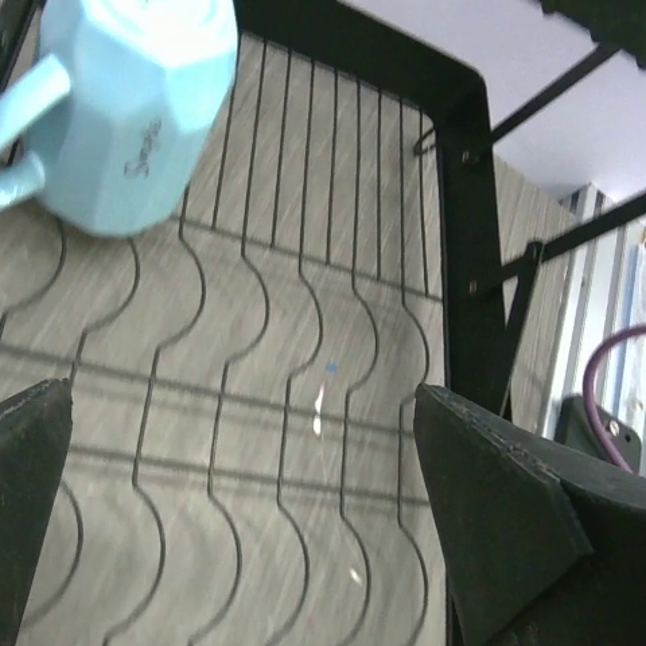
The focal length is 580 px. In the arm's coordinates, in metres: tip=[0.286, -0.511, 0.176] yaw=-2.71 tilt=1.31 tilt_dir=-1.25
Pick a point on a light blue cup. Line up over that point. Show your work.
Light blue cup: pixel (115, 101)
Where the gripper would land: (124, 483)
Error right in the image ~ -0.037 m
Error up in the image ~ 0.128 m
Image right, in the arm's axes = (cos(yaw), sin(yaw)) = (cos(-2.71), sin(-2.71)) = (-0.908, -0.418)
Image up, in the arm's axes = (-sin(yaw), cos(yaw)) = (0.418, -0.908)
Move = error right * image right + error up * image up = -0.037 * (-0.908, -0.418) + 0.128 * (0.418, -0.908) = (0.087, -0.101) m
Goal = tip + move = (0.286, -0.511) + (0.087, -0.101) = (0.373, -0.612) m
Length of the move = sqrt(0.087**2 + (-0.101)**2) = 0.133 m
Already lined up (within 0.02 m)? 0.133 >= 0.02, so no
